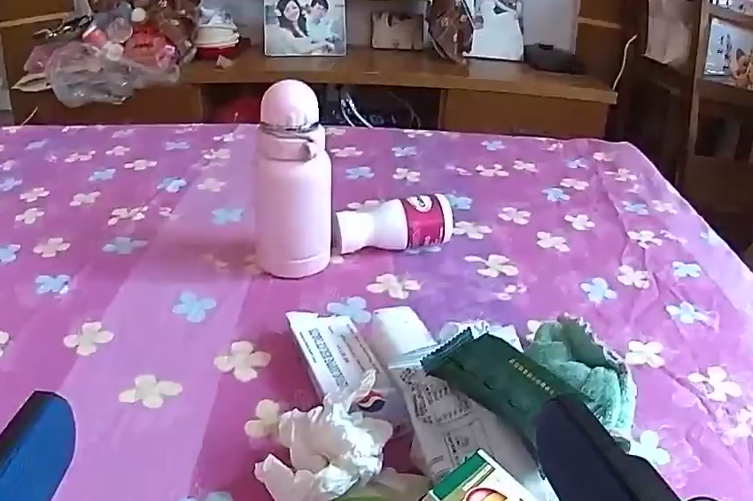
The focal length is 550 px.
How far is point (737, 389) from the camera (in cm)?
32.3
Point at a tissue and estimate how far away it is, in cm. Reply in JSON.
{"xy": [335, 446], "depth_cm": 26.4}
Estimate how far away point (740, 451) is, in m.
0.272
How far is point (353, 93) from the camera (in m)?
1.554
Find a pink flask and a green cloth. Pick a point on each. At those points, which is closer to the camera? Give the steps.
Pink flask: pixel (291, 163), depth: about 43.4 cm
Green cloth: pixel (566, 346), depth: about 34.2 cm
Compare the depths: 34.2 < 43.4
Closer: green cloth
